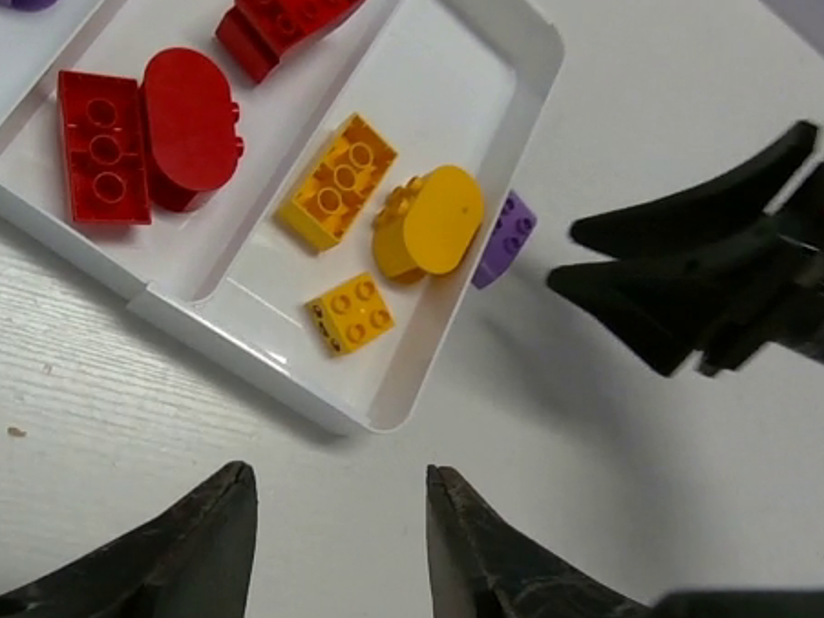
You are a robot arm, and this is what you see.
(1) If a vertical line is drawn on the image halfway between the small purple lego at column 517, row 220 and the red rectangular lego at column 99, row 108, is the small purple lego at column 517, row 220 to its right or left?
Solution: right
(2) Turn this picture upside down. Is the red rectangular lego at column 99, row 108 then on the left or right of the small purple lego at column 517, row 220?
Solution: right
